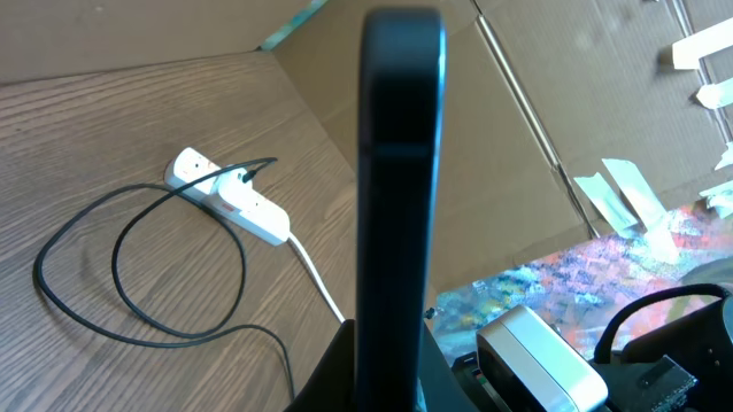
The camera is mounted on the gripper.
(1) Please determine whether the surface at (338, 248) is closer to the camera than the surface at (481, 290). (yes/no)
Solution: yes
(2) At what distance from the camera does the surface at (75, 119) appear, in cm?
Solution: 43.6 cm
(3) what is distance between the surface at (122, 130) and the surface at (481, 290)
Give it in cm.
Solution: 96.3 cm
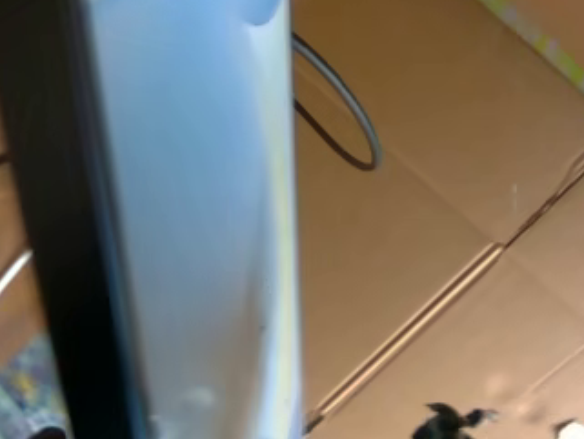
(4) Please determine whether the surface at (437, 436) is closer to the camera than the surface at (350, 330). (yes/no)
Solution: yes
(5) At what distance from the camera does the surface at (353, 210) appear, in cm?
Solution: 88.1 cm
(6) what is distance between the surface at (350, 330) and the surface at (433, 44)
Give it in cm.
Solution: 42.8 cm
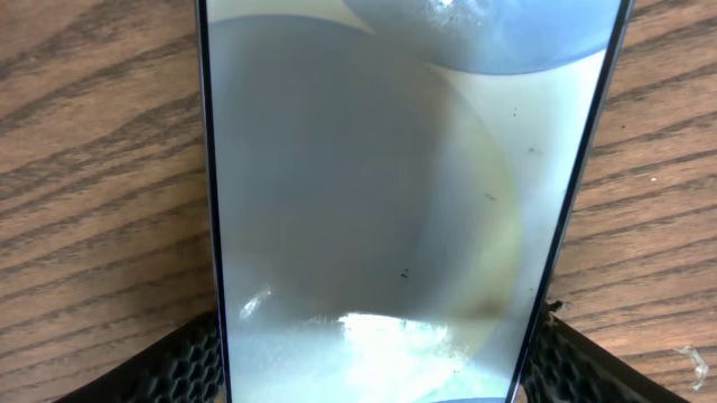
(7) At what distance from the camera does the surface at (570, 211) appear, in cm?
Solution: 8.3 cm
(8) what is distance between the surface at (378, 204) and the surface at (611, 169)
Give it in cm.
Solution: 5.4 cm
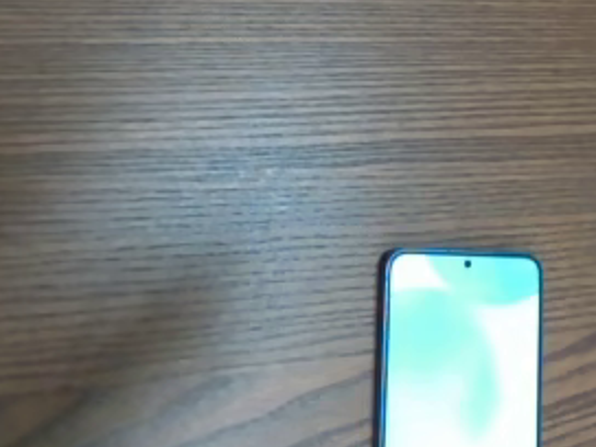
(9) At what distance from the camera does the surface at (404, 415) appear, in cm?
Solution: 30.3 cm
(10) what is distance between the surface at (557, 16) and the surface at (110, 310)
Give it in cm.
Solution: 24.4 cm
